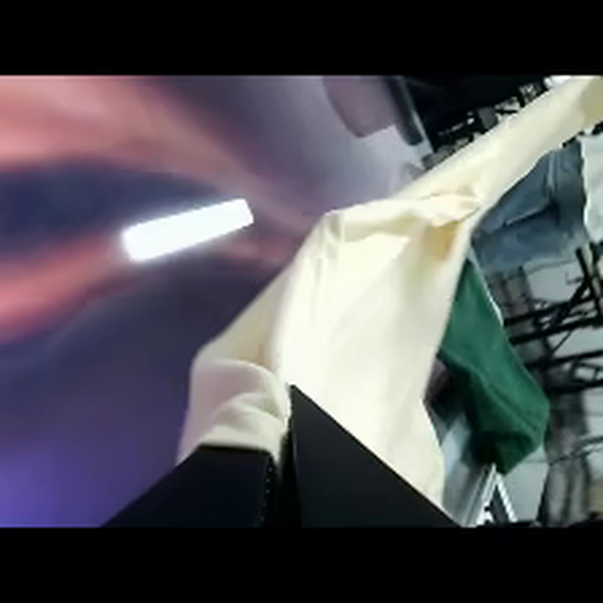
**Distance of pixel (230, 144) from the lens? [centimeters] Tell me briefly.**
About 62.7 cm.

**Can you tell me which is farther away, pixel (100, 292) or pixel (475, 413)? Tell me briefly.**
Looks like pixel (475, 413).

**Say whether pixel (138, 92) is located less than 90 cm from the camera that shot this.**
Yes

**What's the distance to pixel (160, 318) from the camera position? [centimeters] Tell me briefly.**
Pixel (160, 318) sits about 47.7 cm away.

